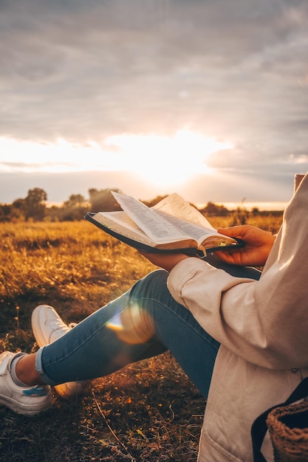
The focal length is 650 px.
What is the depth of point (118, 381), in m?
1.516
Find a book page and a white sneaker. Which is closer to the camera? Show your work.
Book page: at (150, 220), depth ≈ 106.0 cm
White sneaker: at (49, 335), depth ≈ 150.7 cm
Depths: 106.0 < 150.7
Closer to the camera: book page
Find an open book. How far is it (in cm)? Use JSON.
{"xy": [161, 226], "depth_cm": 104.5}
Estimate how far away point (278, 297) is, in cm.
85.0
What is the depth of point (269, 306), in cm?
85.6
